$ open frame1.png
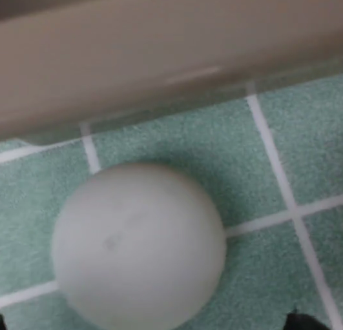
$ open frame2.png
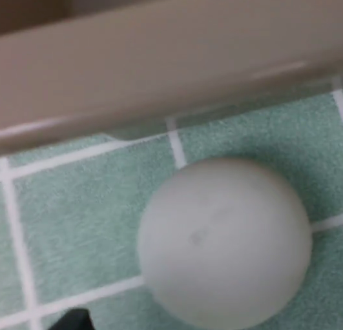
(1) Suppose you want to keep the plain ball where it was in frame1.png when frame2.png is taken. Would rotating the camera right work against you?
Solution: no
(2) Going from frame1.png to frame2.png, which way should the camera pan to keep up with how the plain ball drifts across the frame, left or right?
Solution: right
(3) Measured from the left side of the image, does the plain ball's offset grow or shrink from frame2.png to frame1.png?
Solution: shrink
